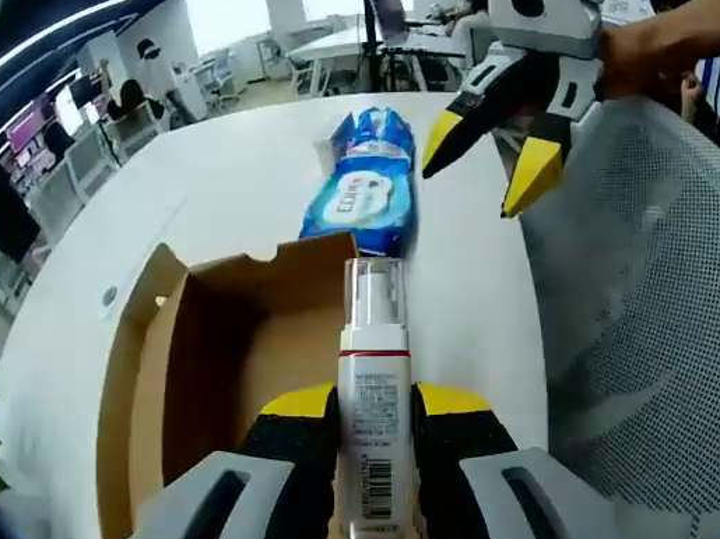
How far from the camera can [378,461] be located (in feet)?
0.286

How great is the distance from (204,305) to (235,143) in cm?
52.0

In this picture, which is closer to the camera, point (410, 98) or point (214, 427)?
point (214, 427)

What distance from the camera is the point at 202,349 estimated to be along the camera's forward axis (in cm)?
22.4

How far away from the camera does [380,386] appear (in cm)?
10.1

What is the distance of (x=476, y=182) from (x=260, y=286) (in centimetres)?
31.9

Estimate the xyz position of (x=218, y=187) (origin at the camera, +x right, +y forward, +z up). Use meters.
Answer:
(-0.263, 0.487, 0.147)

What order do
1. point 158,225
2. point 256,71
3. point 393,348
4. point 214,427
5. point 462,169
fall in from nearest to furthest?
point 393,348 < point 214,427 < point 462,169 < point 158,225 < point 256,71

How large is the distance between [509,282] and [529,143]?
182mm

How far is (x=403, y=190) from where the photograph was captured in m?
0.345

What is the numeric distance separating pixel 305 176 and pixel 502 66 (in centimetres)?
35.6

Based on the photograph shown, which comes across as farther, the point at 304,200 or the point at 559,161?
the point at 304,200

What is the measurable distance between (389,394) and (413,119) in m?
0.576

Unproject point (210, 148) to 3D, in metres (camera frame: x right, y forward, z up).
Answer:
(-0.380, 0.628, 0.296)

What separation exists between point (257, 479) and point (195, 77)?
4.590 m

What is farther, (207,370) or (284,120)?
(284,120)

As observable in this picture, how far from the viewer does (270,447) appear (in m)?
0.068

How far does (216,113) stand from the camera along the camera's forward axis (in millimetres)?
3392

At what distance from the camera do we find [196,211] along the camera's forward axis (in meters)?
0.450

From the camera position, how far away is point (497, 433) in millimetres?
67

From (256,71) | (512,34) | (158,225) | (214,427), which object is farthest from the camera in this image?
(256,71)

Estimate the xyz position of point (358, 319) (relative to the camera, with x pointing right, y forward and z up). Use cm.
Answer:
(-0.1, 11.6, -2.0)

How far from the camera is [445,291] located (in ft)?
0.936
